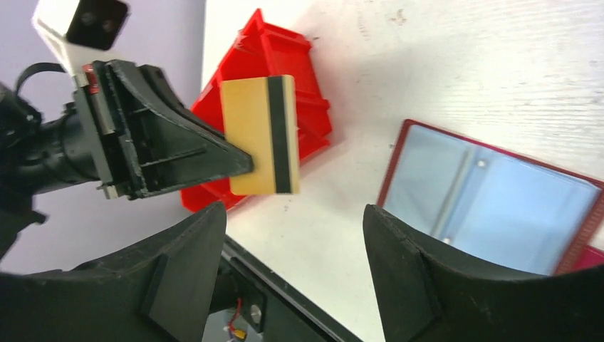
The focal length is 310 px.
Input: how far to the red tray located at 269,51 from the fingertips
(Unit: centimetres)
Output: 25.3
